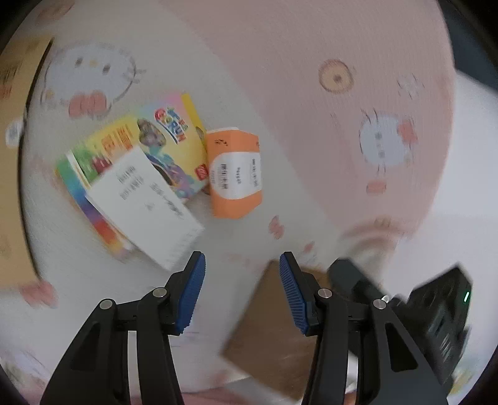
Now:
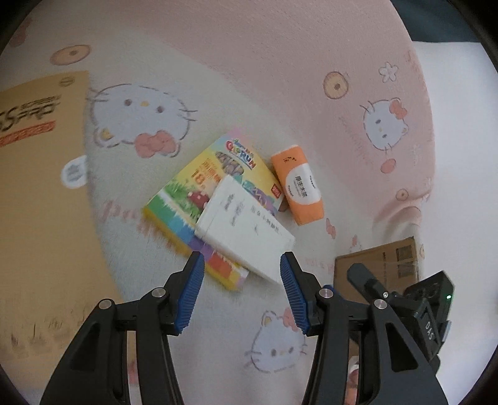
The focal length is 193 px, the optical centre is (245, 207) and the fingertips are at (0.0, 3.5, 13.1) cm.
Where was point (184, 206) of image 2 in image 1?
[85, 169]
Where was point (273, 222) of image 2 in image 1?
[177, 205]
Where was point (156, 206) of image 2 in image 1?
[62, 165]
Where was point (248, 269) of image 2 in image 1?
[132, 243]
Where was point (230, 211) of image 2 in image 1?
[125, 183]
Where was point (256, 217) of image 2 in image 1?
[155, 195]
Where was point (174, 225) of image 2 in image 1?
[72, 186]
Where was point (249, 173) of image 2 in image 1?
[172, 146]
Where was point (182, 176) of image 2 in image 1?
[93, 139]
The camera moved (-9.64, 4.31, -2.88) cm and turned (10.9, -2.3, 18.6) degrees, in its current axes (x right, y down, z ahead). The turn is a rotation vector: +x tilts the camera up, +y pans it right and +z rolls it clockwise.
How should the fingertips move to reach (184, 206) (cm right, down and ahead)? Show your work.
Same point in image 1: (85, 169)
Lens distortion: too large to triangulate
Estimated depth ≈ 17.5 cm
Right of the camera ≈ -5.7 cm
Down from the camera ≈ -0.2 cm
Offset = (right, down, depth) − fingertips = (-5.7, -0.2, 17.5) − (0.0, 3.5, 13.1) = (-5.7, -3.7, 4.4) cm
Between the fingers? no
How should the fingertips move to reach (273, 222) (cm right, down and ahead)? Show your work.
Same point in image 1: (177, 205)
Lens distortion: small
Corrected for the turn = (177, 205) rotated by (-10.9, 2.3, -18.6) degrees = (193, 262)
Disparity in x = 193 − 273 = -80 px
Pixels from centre = 193 − 245 = -52 px
Depth = (focal length × move right − pixels from centre × move ahead) ÷ disparity = (193 × (-9.64) − (-52) × (-2.88)) ÷ (-80) = (-1860.52 − 149.76) ÷ (-80) = -2010.28 ÷ (-80) = 25.1 cm
Right of the camera = (x − centre x) × depth ÷ focal length = (273 − 245) × 25.1 ÷ 193 = 3.6 cm
Down from the camera = (y − centre y) × depth ÷ focal length = (222 − 207) × 25.1 ÷ 193 = 2.0 cm
Offset = (right, down, depth) − fingertips = (3.6, 2.0, 25.1) − (0.0, 3.5, 13.1) = (3.6, -1.5, 12.0) cm
Between the fingers? no
